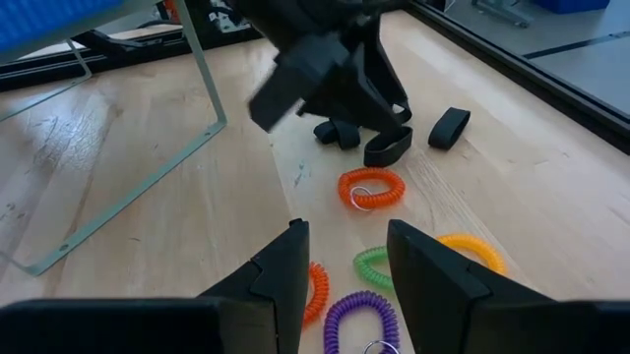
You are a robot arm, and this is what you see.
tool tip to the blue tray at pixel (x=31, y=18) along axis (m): 0.110
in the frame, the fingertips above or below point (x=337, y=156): below
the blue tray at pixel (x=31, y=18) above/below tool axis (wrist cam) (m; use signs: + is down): -0.079
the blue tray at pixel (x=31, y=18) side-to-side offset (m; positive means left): 0.178
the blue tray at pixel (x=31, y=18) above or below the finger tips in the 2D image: above
